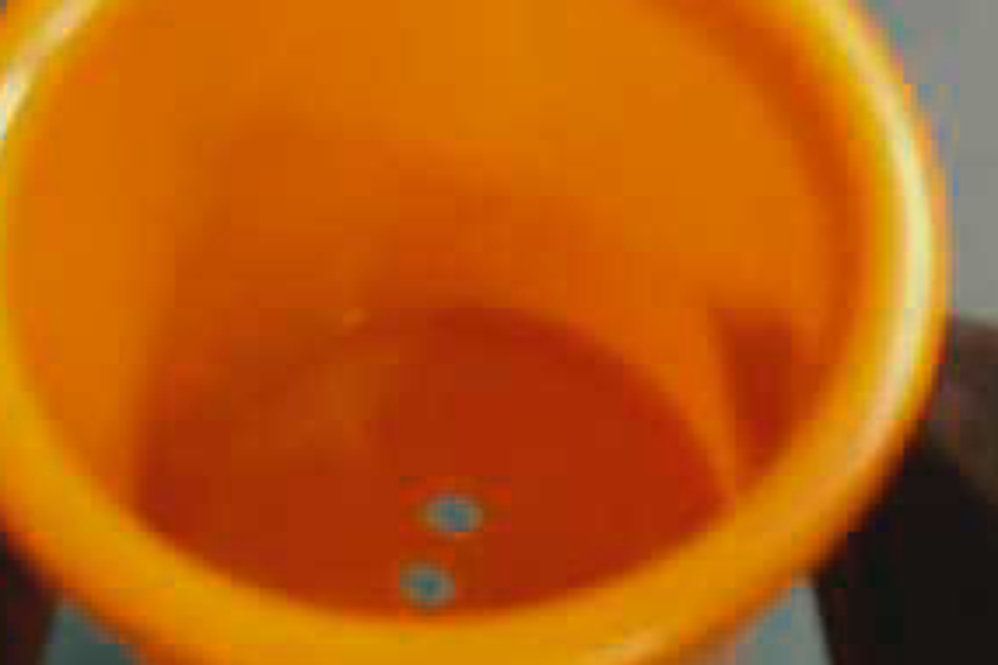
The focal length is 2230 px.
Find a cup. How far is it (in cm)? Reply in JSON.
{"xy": [428, 218], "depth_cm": 15.7}
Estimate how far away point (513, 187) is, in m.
0.155
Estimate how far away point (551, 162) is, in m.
0.152
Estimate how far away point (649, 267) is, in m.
0.154
